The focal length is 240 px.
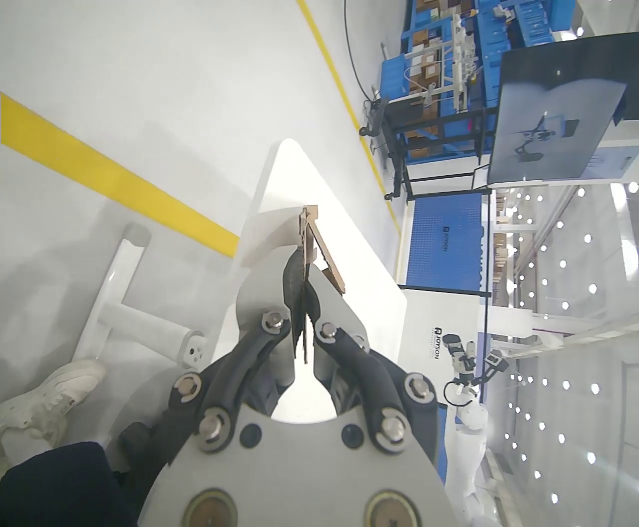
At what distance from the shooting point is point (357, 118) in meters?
1.995

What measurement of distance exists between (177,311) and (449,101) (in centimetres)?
303.3

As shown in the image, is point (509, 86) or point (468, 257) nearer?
point (509, 86)

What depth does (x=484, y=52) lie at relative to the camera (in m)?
2.487

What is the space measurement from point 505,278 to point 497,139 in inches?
134.97

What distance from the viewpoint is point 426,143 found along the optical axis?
2.506 meters

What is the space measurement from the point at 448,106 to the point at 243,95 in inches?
92.26

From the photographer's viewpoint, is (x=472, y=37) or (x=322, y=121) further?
(x=472, y=37)

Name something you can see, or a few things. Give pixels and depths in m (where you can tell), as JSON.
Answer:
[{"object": "carton", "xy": [320, 248]}, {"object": "white table leg", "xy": [115, 285], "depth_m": 0.625}]

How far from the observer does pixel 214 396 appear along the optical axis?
65mm

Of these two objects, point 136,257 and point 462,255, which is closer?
point 136,257

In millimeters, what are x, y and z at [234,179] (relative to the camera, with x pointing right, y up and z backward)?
(-290, 365, -979)

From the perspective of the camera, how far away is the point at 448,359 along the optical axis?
2927 mm

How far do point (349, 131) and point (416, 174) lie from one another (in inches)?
79.20

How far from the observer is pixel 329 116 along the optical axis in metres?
1.593

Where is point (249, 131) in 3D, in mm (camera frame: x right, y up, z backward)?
(-243, 595, -1024)

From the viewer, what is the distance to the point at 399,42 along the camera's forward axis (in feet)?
10.244

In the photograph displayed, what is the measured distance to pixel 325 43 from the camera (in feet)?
4.902
